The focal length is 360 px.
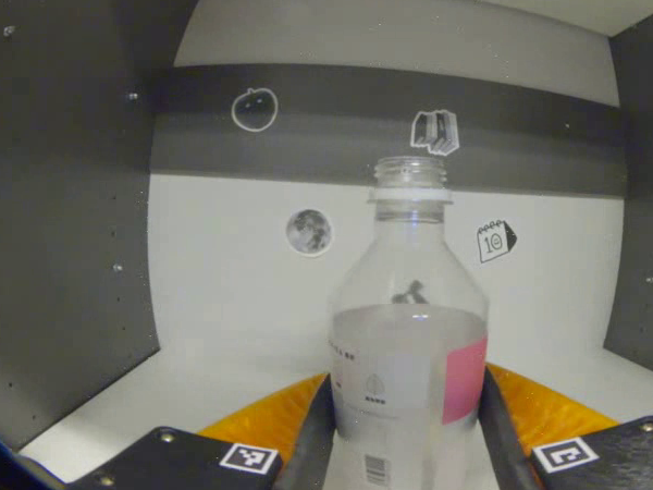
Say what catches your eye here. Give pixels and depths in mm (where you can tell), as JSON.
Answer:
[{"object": "white cabinet shelf", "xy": [221, 376], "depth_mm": 323}, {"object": "clear bottle", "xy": [408, 365]}]

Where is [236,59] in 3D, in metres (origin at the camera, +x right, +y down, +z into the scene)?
(-0.092, -0.188, 0.273)

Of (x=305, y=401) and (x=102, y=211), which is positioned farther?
(x=102, y=211)

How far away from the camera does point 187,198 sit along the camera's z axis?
0.294 m

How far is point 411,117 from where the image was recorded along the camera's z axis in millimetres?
279

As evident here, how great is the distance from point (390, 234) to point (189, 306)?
250 mm

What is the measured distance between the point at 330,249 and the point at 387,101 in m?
0.156

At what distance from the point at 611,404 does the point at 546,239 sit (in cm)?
20.9

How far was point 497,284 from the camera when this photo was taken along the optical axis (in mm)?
301

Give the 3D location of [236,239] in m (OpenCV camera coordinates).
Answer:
(-0.080, -0.004, 0.302)

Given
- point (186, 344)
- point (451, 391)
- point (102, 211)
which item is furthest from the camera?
point (186, 344)

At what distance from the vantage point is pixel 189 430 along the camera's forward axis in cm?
24.6

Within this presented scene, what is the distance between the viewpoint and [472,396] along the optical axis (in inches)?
4.91

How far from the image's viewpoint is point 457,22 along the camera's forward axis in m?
0.260

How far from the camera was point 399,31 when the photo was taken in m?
0.264

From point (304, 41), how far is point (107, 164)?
209 millimetres

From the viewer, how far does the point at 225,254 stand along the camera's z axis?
0.999ft

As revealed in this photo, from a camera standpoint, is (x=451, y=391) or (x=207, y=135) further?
(x=207, y=135)
